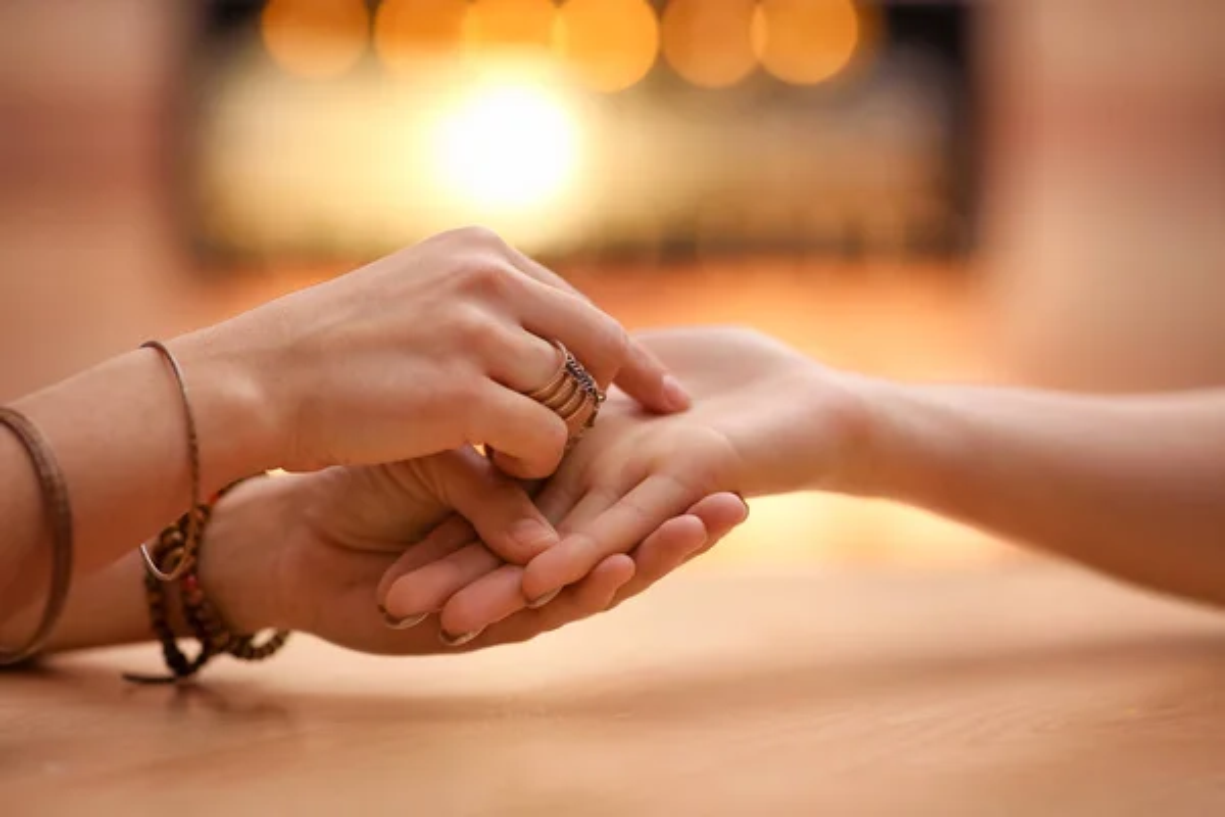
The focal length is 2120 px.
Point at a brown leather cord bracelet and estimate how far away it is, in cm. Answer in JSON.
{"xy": [194, 466], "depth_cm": 55.1}
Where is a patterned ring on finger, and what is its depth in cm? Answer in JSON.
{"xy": [570, 395], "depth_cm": 59.5}
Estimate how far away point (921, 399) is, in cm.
67.7
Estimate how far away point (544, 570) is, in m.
0.567
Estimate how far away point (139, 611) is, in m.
0.638
